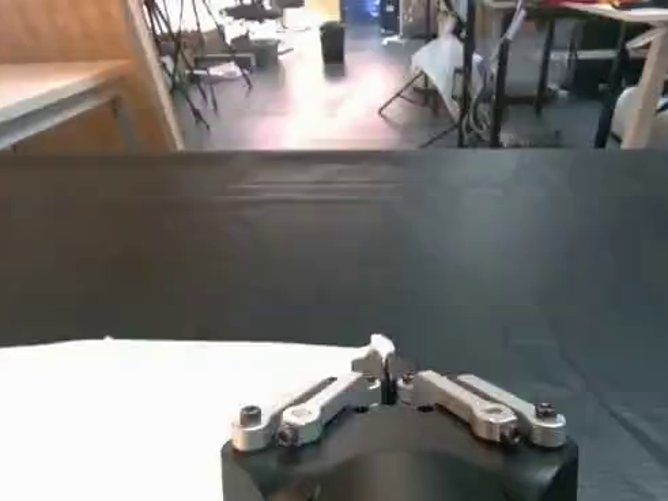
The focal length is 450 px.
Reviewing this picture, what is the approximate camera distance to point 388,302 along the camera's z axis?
25.3cm

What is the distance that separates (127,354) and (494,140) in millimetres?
2242

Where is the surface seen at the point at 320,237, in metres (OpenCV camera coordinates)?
(-0.009, -0.009, 0.316)

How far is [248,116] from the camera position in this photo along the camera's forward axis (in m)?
3.286

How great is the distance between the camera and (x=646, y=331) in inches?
8.47

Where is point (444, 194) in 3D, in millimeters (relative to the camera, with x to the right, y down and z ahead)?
(89, -45, 354)

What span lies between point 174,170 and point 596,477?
412mm

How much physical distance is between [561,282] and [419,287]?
83 millimetres

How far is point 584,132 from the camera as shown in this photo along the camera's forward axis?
251.7 centimetres

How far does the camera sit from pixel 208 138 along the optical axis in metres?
2.967

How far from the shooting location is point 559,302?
238 millimetres

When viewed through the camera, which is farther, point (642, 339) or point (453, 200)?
point (453, 200)

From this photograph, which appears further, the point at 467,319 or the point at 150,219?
the point at 150,219

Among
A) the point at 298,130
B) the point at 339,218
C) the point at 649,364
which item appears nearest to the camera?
the point at 649,364

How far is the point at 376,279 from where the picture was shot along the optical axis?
272mm

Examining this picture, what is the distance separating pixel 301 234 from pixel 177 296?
9.3 centimetres

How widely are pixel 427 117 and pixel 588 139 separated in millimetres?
1024

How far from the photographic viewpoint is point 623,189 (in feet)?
1.094

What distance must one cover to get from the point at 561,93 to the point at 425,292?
3546 millimetres

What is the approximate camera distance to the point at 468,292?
25.4 cm

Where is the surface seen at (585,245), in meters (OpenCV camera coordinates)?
(0.165, -0.003, 0.279)

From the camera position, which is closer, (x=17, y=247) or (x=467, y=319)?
(x=467, y=319)

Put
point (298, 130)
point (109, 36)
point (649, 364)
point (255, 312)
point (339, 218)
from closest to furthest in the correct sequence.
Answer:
point (649, 364) → point (255, 312) → point (339, 218) → point (109, 36) → point (298, 130)
